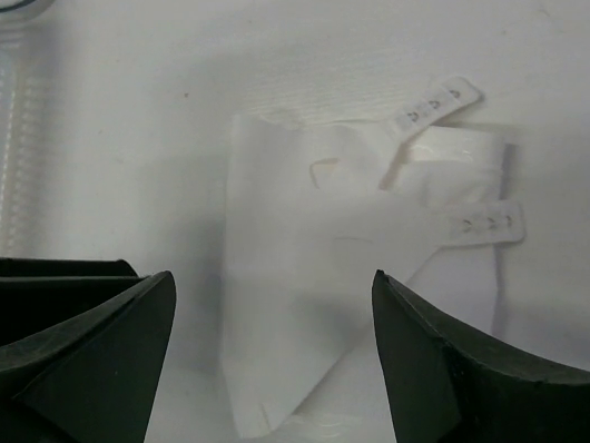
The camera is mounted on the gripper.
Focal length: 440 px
1. I'm trying to figure out how much farther back pixel (544, 188) is than pixel (42, 425). Any idea? Roughly is fine. Say it as you would aloud.
Thirteen centimetres.
2. Kindly provide the distance between pixel (475, 1) and pixel (42, 425). Roughly is fine. Say it as you would aloud.
Twenty-four centimetres.
3. Tell me the distance from the camera to pixel (475, 1). Roughly is fine. Say it as you would aloud.
Twenty-one centimetres.
4. Quick one: depth of pixel (503, 324)? Roughly is fine. Say it as you would aloud.
Twenty centimetres.
5. Measure pixel (98, 91) to pixel (478, 224), straight line. Roughly is fine. Say it as you would aloud.
Twenty-nine centimetres.
6. Is it pixel (98, 91) or pixel (292, 112) that's farther from the camera?
Pixel (98, 91).
7. At what distance from the camera does pixel (478, 224) appear? Roughly is fine. Say it as you would aloud.
Twenty-one centimetres.
8. Work out how far pixel (292, 112) is from pixel (544, 188). Roughly is fine. Say it as you would aloud.
Fourteen centimetres.
